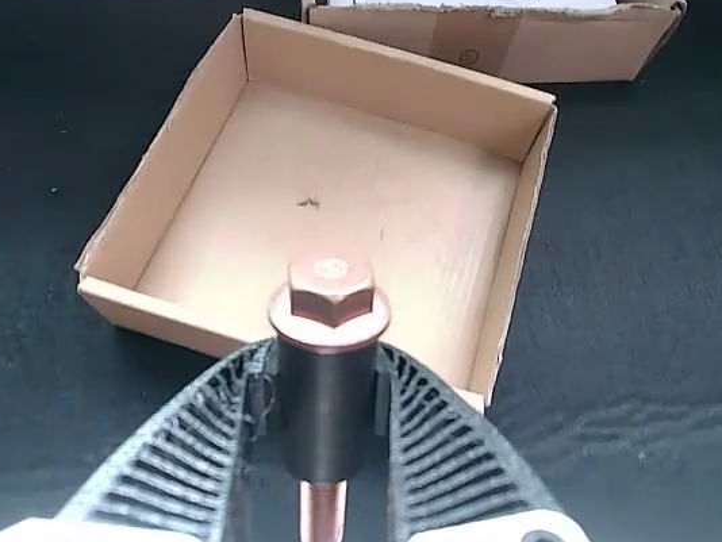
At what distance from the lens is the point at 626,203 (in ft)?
1.009

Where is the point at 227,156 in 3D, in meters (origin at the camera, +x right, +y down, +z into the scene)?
(-0.066, -0.057, 0.301)

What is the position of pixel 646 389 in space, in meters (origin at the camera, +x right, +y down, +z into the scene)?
(0.121, 0.050, 0.266)

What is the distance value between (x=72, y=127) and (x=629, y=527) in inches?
12.09

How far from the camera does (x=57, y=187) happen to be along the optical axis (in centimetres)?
28.9

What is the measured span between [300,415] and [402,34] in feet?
0.765

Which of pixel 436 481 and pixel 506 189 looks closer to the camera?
pixel 436 481

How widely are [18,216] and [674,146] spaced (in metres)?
0.327

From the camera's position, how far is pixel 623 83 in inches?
13.49

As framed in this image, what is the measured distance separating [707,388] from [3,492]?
0.287m

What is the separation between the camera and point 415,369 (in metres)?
0.120

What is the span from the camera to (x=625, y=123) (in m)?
0.330

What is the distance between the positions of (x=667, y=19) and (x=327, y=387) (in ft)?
0.940

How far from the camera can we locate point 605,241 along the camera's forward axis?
0.297 metres

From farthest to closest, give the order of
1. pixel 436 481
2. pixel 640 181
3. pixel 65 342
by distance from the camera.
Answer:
pixel 640 181 → pixel 65 342 → pixel 436 481

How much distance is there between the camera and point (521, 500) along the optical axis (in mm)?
88

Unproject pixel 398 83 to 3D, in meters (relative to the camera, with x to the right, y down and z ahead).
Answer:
(0.018, -0.091, 0.297)

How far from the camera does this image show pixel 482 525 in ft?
0.265

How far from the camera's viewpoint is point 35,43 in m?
0.326

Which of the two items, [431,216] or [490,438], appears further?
[431,216]

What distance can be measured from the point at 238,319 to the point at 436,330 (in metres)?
0.086

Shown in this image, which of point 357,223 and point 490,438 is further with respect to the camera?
point 357,223

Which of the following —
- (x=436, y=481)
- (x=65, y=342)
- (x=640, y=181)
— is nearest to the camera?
(x=436, y=481)
